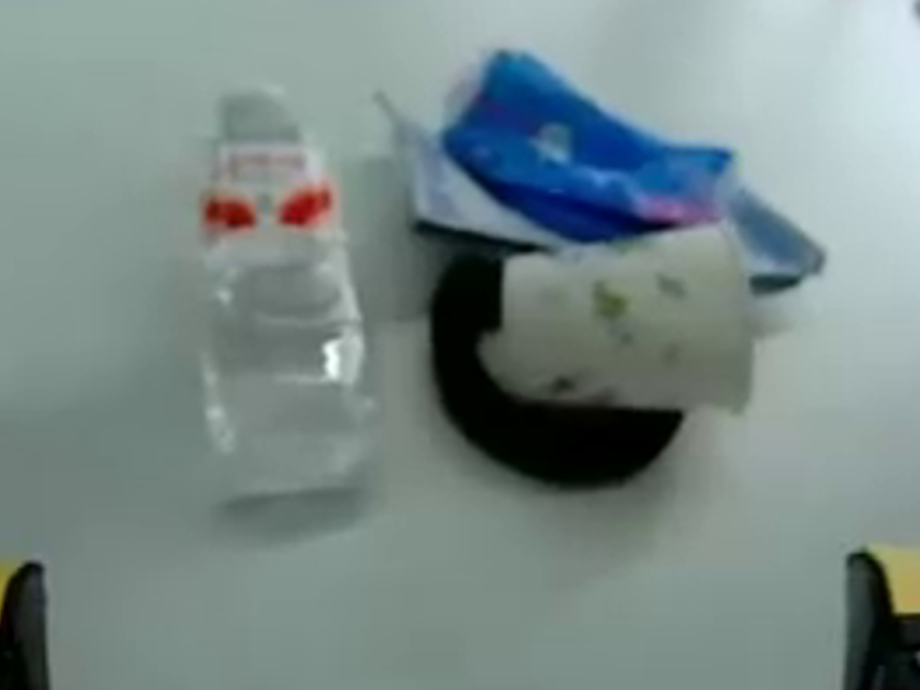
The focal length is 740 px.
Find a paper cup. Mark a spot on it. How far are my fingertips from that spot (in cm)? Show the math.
Where the fingertips would meet: at (412, 539), depth: about 12.4 cm
Paper cup: at (645, 327), depth: about 22.8 cm
Forward = object depth - fingertip depth = 22.8 - 12.4 = 10.4 cm
Right of the fingertips: about 7.2 cm
Down from the fingertips: about -2.7 cm
Straight-line distance = sqrt(forward^2 + right^2 + down^2) = sqrt(10.4^2 + 7.2^2 + (-2.7)^2) = 12.9 cm
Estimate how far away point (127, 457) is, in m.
0.221
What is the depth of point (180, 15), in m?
0.438
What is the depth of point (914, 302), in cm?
39.9
